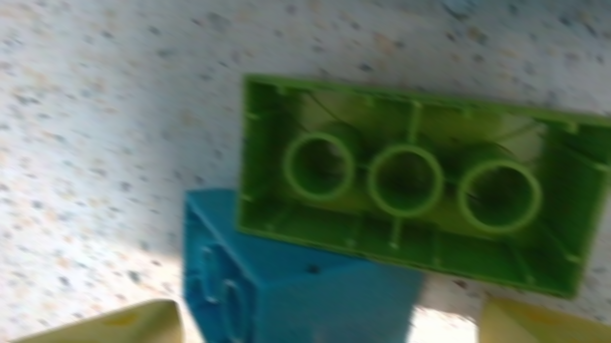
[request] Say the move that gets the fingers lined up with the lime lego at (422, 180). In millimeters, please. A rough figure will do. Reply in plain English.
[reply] Just 20 mm to the right and 34 mm up.
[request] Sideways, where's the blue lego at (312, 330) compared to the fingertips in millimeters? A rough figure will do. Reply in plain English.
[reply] Probably 3 mm to the left.
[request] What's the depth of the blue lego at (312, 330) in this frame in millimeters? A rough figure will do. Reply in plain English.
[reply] The depth is 73 mm.
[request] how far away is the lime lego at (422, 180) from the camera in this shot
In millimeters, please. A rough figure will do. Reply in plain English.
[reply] Depth: 84 mm.
